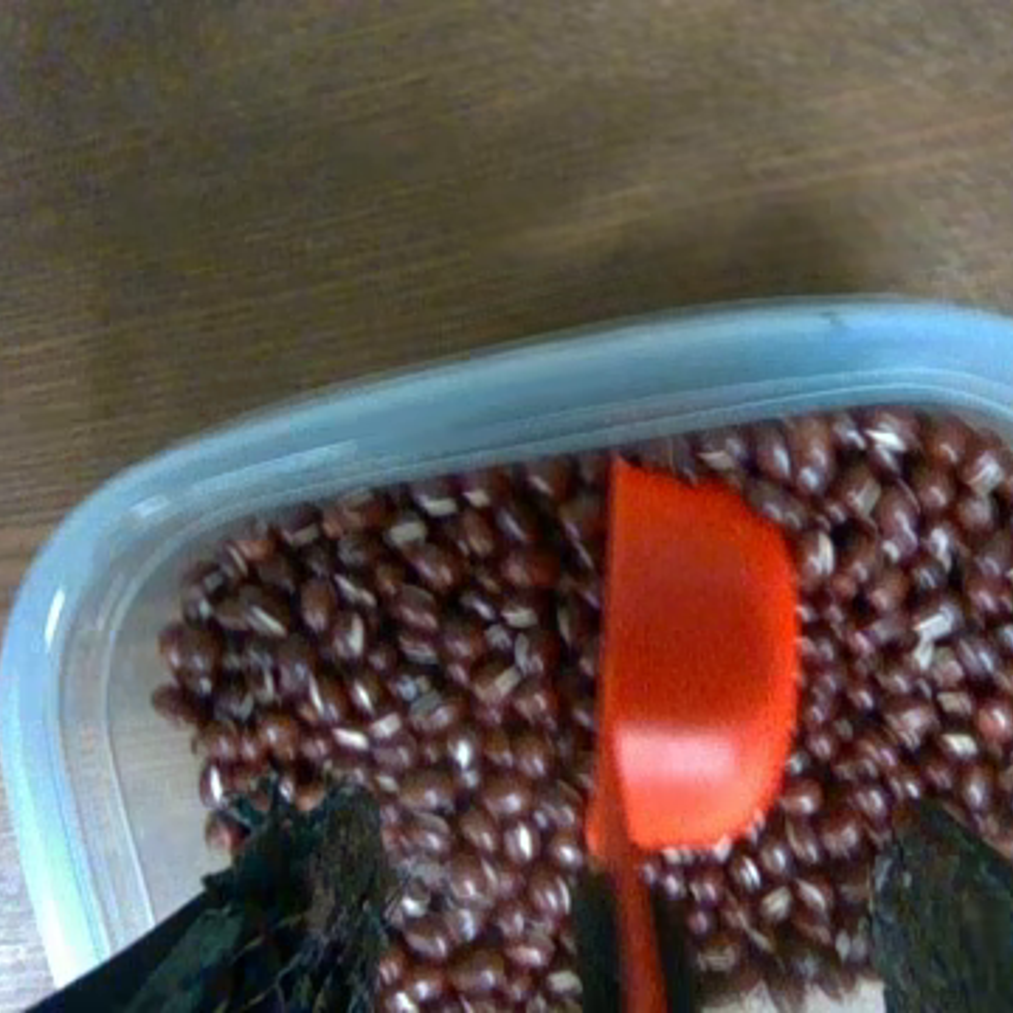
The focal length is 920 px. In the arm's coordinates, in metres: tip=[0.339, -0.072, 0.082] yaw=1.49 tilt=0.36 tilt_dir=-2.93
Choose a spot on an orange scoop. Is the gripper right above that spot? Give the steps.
Orange scoop: pixel (696, 648)
Where the gripper would land: (665, 740)
Error right in the image ≈ 0.004 m
Error up in the image ≈ 0.012 m
Image right, in the arm's axes = (cos(yaw), sin(yaw)) = (cos(1.49), sin(1.49)) = (0.081, 0.997)
Image up, in the arm's axes = (-sin(yaw), cos(yaw)) = (-0.997, 0.081)
Move = error right · image right + error up · image up = 0.004 · (0.081, 0.997) + 0.012 · (-0.997, 0.081) = (-0.012, 0.005) m
New position = tip + move = (0.339, -0.072) + (-0.012, 0.005) = (0.327, -0.067) m
Distance to move = √((-0.012)² + 0.005²) = 0.013 m
Lined up (within 0.02 m)? 0.013 < 0.02, so yes
